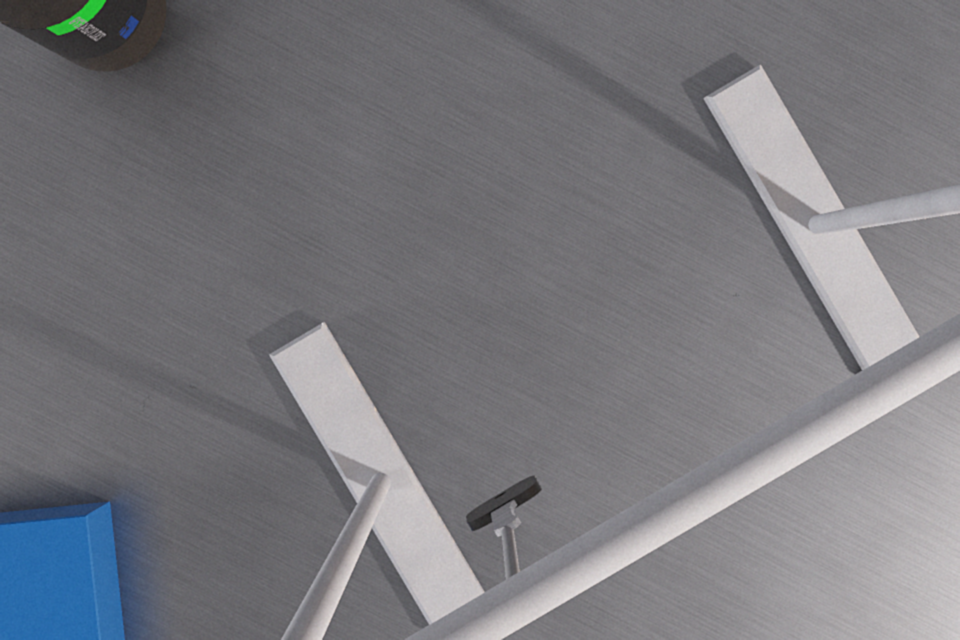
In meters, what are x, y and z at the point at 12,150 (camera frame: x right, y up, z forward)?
(-0.227, 0.082, 0.700)

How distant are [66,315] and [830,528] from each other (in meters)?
0.386

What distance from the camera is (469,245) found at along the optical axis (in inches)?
27.60

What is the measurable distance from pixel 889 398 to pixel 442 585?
442 mm

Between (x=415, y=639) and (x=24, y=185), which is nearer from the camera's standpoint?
(x=415, y=639)

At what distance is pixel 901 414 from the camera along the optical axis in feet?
2.307

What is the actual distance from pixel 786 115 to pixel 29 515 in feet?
1.331

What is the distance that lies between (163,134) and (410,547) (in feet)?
0.763

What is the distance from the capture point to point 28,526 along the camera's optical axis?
0.662 m

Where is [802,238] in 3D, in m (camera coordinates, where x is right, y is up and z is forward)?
(0.154, 0.039, 0.689)

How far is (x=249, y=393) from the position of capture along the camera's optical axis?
2.305ft

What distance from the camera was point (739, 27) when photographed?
0.699m

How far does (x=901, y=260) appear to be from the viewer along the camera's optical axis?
701 mm

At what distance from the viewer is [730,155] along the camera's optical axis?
0.700 metres

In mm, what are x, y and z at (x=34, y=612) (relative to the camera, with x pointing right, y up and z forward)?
(-205, -134, 663)

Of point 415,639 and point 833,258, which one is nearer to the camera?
point 415,639

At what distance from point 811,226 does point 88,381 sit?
35.6cm

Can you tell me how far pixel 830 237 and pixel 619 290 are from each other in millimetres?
103

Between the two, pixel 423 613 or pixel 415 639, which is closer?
pixel 415 639

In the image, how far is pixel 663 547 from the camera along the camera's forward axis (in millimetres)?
704

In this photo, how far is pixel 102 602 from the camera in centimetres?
67.2
